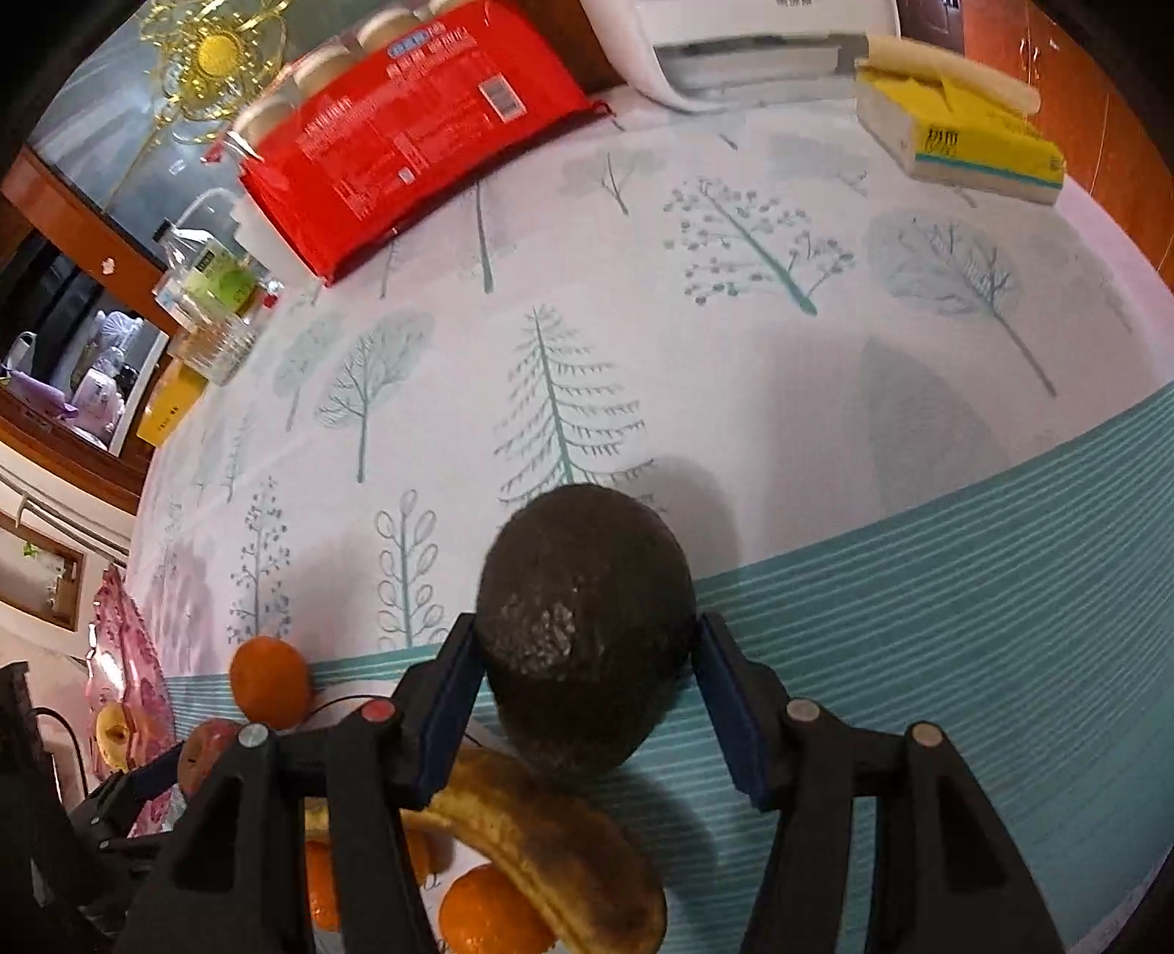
Question: Compute the norm of the vector from the dark avocado seen at (585,597) to the small orange seen at (266,674). Roughly is fine. Tell me briefly.
Answer: About 159 mm apart.

Question: Give the depth of the small orange seen at (266,674) relative to the camera. Roughly is fine. Tell me briefly.
Answer: Approximately 148 mm.

Question: How much is the width of the dark avocado? Roughly is fine. Tell me briefly.
Answer: 53 mm or so.

